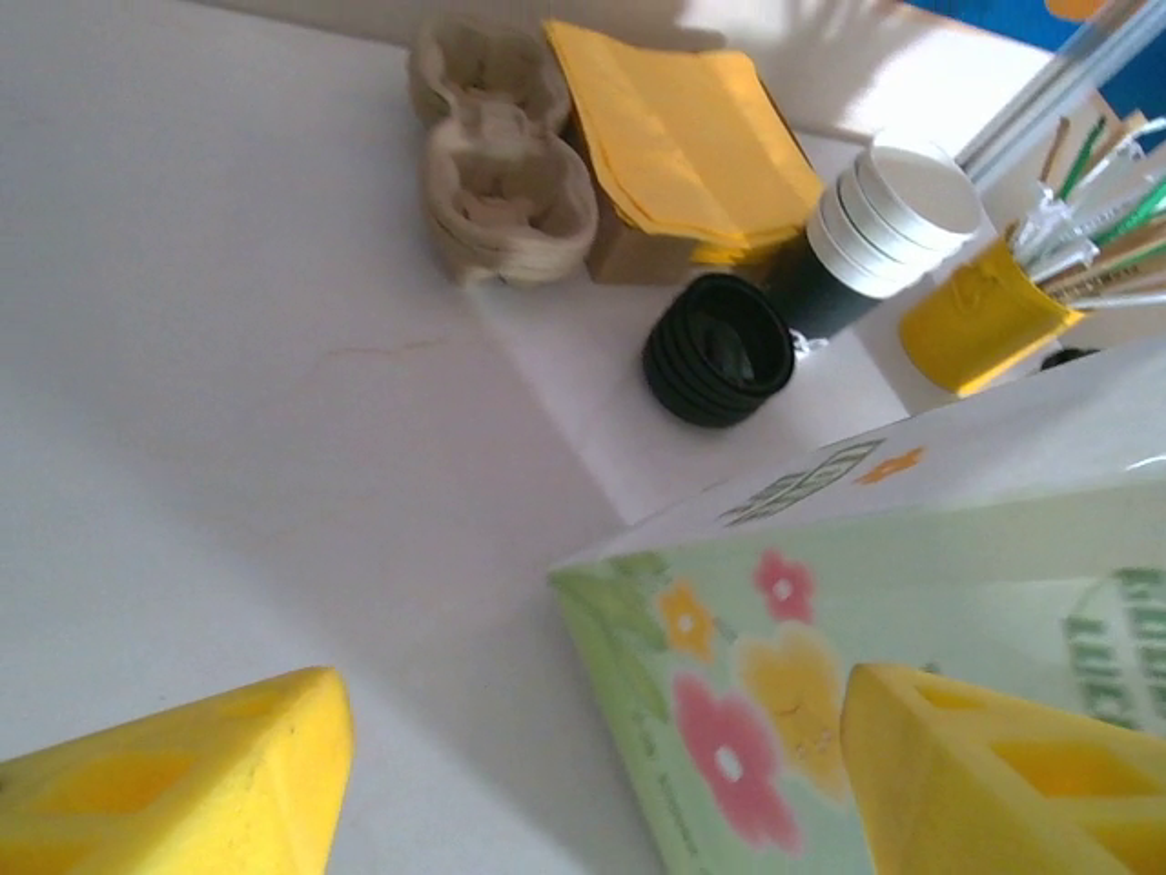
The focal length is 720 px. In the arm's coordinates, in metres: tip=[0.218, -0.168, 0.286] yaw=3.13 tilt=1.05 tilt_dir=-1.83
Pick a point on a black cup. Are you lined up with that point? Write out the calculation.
Black cup: at (718, 354)
Where the gripper would land if it went straight down: (353, 819)
Offset right in the image ≈ 0.180 m
Offset up in the image ≈ 0.265 m
Image right, in the arm's axes = (cos(yaw), sin(yaw)) = (cos(3.13), sin(3.13)) = (-1.000, 0.012)
Image up, in the arm's axes = (-sin(yaw), cos(yaw)) = (-0.012, -1.000)
Move = offset right · image right + offset up · image up = 0.180 · (-1.000, 0.012) + 0.265 · (-0.012, -1.000) = (-0.183, -0.263) m
Target = tip + move = (0.218, -0.168) + (-0.183, -0.263) = (0.035, -0.431) m
Distance to move = √((-0.183)² + (-0.263)²) = 0.320 m
Lined up (within 0.02 m)? 0.320 ≥ 0.02, so no
